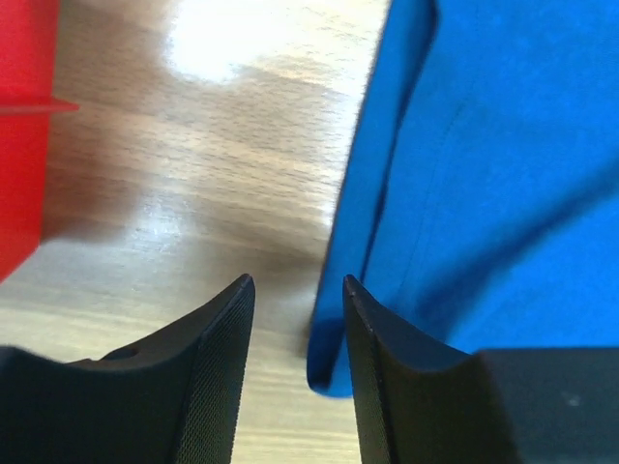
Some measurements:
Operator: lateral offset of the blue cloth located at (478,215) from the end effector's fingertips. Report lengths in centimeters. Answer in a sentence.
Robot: I'd say 7.9 cm right.
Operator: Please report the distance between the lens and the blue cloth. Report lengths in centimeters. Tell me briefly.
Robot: Depth: 16.4 cm.
